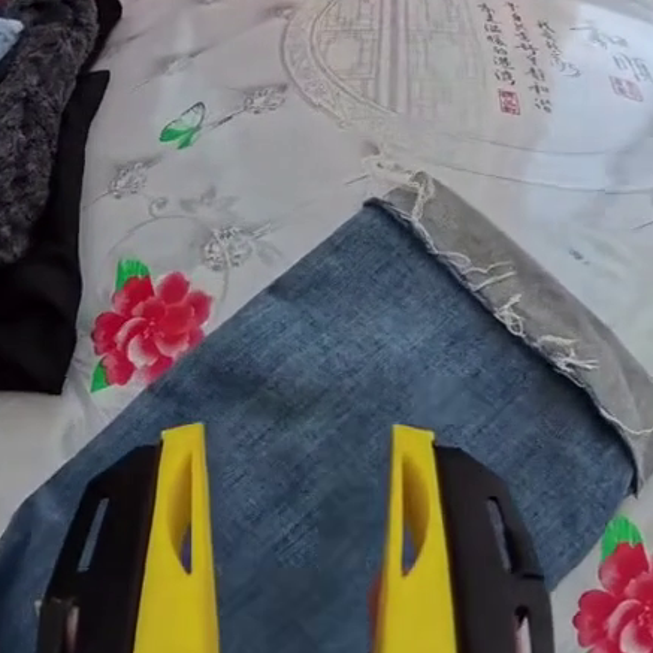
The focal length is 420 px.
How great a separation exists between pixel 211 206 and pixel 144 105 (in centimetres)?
19.2

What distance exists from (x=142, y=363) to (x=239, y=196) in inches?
6.05

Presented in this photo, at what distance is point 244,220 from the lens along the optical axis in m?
0.324

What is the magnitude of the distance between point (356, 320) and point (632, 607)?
10.21 inches

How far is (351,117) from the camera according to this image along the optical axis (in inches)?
13.90

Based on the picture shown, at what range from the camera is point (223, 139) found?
14.33 inches

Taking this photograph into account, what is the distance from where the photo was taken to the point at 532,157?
31.7 cm

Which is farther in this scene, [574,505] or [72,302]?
[72,302]

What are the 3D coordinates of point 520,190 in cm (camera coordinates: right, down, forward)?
(14.7, -10.9, 30.5)

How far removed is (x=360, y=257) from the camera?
0.288m

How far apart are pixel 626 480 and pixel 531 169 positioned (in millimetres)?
235

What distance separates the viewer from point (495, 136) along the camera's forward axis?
1.076ft

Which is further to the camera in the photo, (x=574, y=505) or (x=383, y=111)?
(x=383, y=111)

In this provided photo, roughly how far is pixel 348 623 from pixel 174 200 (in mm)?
345

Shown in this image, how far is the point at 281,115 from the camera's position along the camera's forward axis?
36.5 centimetres

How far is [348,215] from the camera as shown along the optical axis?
1.023ft

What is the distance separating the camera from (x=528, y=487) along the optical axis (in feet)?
0.691

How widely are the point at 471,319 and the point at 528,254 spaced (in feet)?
0.236

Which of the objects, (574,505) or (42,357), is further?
(42,357)

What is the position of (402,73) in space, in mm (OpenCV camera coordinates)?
(75, -240, 369)

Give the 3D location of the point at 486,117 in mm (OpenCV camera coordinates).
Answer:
(138, -184, 338)
